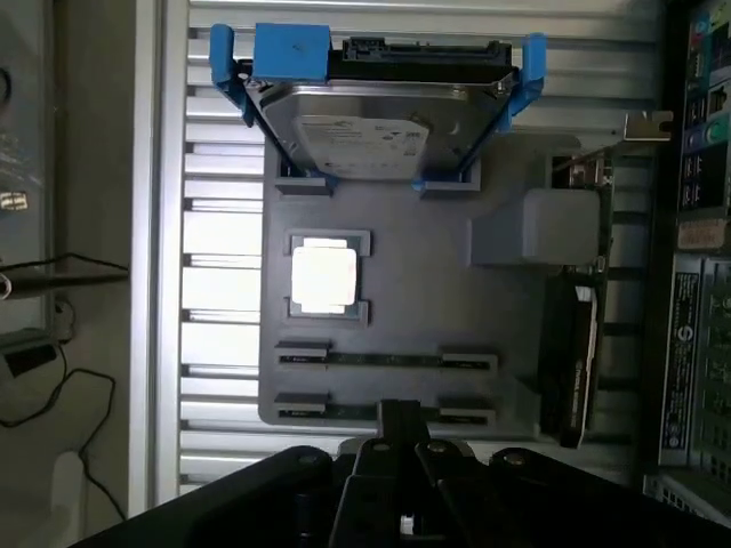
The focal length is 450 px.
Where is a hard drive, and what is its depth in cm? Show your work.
Location: (371, 109)
Opposite edges: (231, 99), (516, 112)
Span in the image = √((516 − 231)² + (112 − 99)²) = 285 px
Physical span ≈ 11.2 cm
Distance from the camera = focal length × physical span ÷ span in the image = 450 × 11.2 ÷ 285 = 17.7 cm
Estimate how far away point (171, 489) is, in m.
0.33
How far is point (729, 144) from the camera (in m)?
0.25
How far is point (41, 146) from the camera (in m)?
1.03
